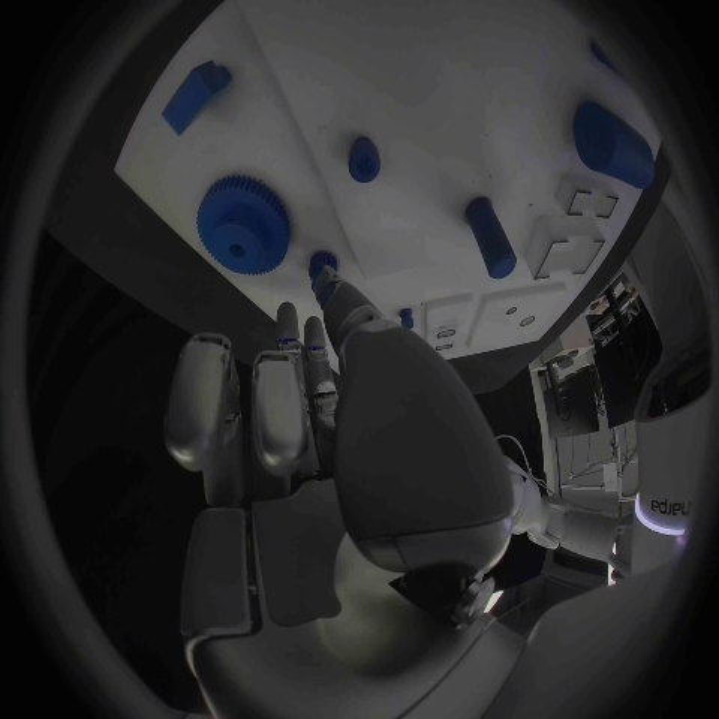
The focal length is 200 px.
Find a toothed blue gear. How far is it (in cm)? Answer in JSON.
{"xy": [237, 220], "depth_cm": 9.1}
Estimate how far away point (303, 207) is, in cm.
10.8
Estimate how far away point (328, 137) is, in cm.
6.8
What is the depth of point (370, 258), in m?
0.14
